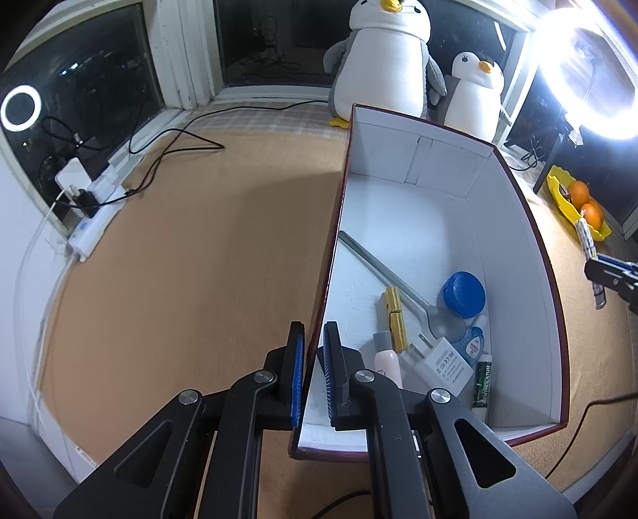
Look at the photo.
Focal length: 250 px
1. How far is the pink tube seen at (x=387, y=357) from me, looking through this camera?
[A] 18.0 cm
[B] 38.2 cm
A
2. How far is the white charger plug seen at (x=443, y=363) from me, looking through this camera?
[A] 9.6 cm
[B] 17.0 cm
B
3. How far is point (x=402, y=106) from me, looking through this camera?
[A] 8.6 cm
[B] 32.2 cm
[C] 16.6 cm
B
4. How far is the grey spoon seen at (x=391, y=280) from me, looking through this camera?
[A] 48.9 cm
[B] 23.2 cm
B
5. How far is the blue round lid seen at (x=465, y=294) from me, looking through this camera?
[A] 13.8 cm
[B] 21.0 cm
B
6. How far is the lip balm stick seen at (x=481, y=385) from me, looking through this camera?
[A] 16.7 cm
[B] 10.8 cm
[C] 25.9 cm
A
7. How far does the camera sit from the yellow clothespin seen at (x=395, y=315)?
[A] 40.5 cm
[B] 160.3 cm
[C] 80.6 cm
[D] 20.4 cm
D
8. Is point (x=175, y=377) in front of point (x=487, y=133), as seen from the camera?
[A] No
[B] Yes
B
